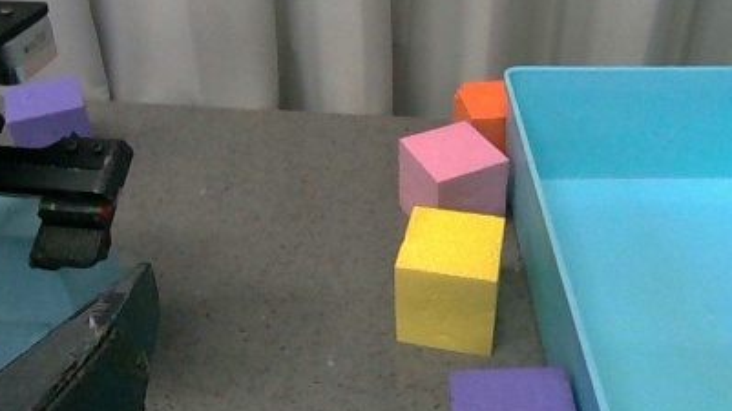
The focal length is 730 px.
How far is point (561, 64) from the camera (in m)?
0.739
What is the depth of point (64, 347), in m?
0.080
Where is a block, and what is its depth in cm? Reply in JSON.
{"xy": [448, 256], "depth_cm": 42.8}
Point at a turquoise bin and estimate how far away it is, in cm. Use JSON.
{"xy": [667, 183], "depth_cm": 59.8}
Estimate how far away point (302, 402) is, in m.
0.416
